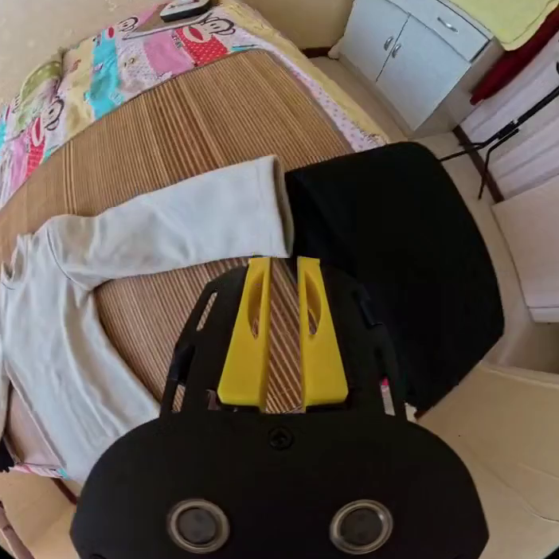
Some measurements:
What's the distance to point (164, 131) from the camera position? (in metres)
About 0.427 metres
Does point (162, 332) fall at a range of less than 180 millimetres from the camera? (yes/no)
No
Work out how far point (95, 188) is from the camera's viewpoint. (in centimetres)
About 41.9 centimetres
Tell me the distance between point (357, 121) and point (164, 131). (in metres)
About 0.481 metres
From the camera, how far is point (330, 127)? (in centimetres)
About 44.4 centimetres
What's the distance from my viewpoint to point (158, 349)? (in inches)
About 15.4 inches
